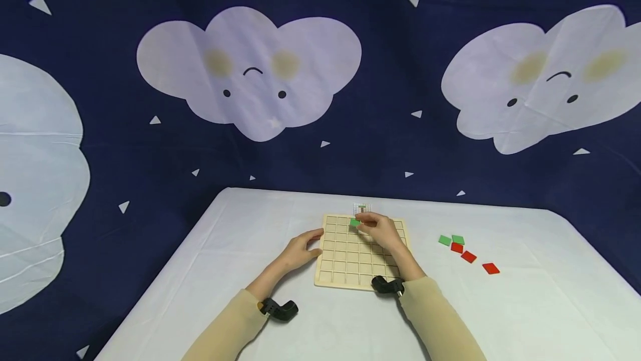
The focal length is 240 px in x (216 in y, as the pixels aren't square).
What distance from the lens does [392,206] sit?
0.693 metres

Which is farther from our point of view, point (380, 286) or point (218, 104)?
point (218, 104)

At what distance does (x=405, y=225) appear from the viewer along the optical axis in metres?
0.628

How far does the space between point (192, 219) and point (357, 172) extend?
0.474m

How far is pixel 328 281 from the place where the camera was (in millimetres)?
503

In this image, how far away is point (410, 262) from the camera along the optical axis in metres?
0.466

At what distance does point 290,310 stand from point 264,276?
84mm

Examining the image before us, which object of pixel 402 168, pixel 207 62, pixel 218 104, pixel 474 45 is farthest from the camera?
pixel 402 168

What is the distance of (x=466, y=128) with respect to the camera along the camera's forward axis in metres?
0.519

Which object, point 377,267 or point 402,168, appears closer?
point 377,267

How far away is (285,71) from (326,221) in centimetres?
41.1

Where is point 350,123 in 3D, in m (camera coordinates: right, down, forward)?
(0.077, -0.154, 0.572)

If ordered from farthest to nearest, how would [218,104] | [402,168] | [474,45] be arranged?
1. [402,168]
2. [218,104]
3. [474,45]

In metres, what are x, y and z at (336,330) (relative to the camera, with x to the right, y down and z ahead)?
(0.032, 0.300, 0.428)

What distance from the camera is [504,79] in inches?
17.96

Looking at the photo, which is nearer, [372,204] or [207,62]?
[207,62]

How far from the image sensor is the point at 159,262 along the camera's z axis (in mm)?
524

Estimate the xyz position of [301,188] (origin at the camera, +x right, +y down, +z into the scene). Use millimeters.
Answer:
(-54, 24, 711)

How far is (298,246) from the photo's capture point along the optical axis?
507 millimetres

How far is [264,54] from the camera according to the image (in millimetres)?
472

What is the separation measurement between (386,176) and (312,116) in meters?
0.284

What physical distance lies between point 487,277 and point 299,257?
1.335 feet

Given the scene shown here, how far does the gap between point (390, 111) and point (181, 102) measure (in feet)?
1.608
